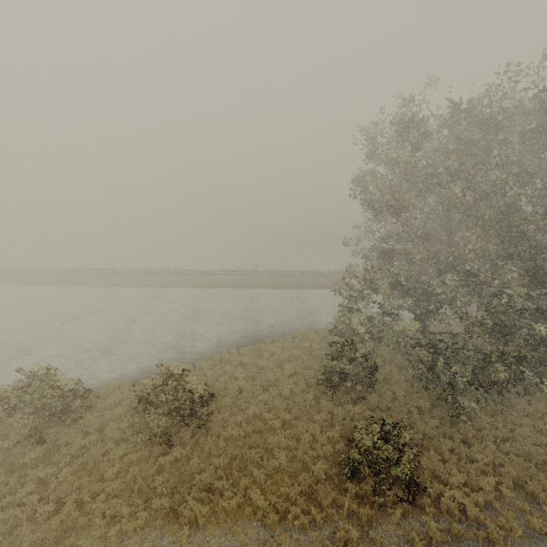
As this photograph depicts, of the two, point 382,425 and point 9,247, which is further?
point 9,247

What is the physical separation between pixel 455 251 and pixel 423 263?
1.59 metres

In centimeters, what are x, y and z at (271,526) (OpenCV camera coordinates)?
(-7, 804, 870)

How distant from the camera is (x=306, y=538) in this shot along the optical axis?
28.0 feet

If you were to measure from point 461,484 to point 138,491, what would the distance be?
11.9 meters

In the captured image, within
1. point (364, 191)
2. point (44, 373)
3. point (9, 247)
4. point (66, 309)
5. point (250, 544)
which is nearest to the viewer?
point (250, 544)

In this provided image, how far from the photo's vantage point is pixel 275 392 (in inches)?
566

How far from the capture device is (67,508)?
28.5 feet

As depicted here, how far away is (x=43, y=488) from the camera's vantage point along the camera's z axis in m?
9.84

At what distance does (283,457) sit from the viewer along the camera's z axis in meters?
10.7

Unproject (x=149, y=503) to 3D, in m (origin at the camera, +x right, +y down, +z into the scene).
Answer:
(-4.25, 7.93, 9.41)

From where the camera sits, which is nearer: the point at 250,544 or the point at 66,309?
the point at 250,544

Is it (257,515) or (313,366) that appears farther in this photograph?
(313,366)

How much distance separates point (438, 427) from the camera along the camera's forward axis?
1296cm

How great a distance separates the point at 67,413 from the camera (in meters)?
12.0

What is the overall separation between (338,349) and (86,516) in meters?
12.0

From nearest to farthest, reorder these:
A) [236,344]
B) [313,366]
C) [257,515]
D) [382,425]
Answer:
[257,515] → [382,425] → [313,366] → [236,344]

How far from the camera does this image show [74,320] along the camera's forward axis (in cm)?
2327

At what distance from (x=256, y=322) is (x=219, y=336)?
3757 millimetres

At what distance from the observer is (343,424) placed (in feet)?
42.9
